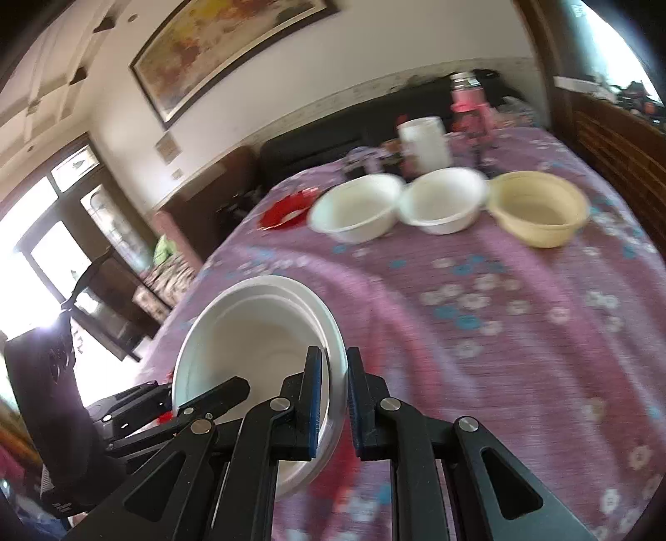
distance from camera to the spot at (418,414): 0.071 metres.
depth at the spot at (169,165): 2.134 metres.
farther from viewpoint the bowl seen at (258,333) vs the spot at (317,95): The spot at (317,95).
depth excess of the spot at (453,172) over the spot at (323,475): 0.152 metres.
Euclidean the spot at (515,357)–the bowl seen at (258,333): 0.213 metres.
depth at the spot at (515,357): 0.173 metres.
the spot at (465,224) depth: 0.295 metres.
